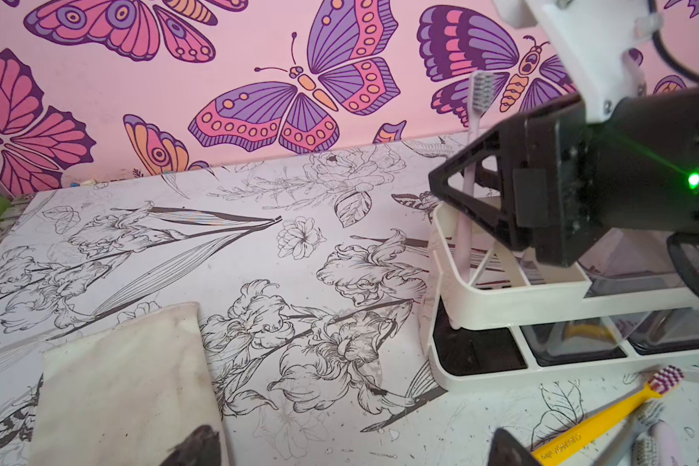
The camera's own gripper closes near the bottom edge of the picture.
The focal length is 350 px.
- For alignment with the toothbrush holder located at x=480, y=375, what lateral step should the arm take? (in centimetres) Count right as positive.
= 9.5
- How far must the arm move sideways so the gripper is aligned with the beige pouch located at x=116, y=402? (in centimetres) Count right as positive.
= -18.2
- Along the approach direction, how far is the beige pouch located at x=116, y=402 past the fingertips? (in centimetres)
= 12.6
- What is the fingertip distance to the yellow toothbrush located at x=599, y=423? (in centimetres)
= 23.8
